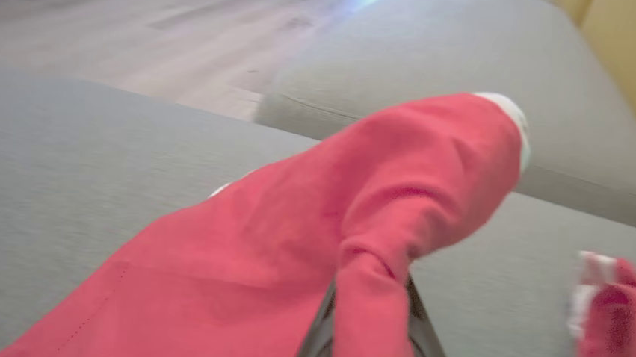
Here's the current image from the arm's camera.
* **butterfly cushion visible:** no
* **the point at <228, 25> z distance from camera (metres):** 1.786
* **viewer distance to the point at <531, 234> (metres):** 0.243
* **can see the cushion:** yes
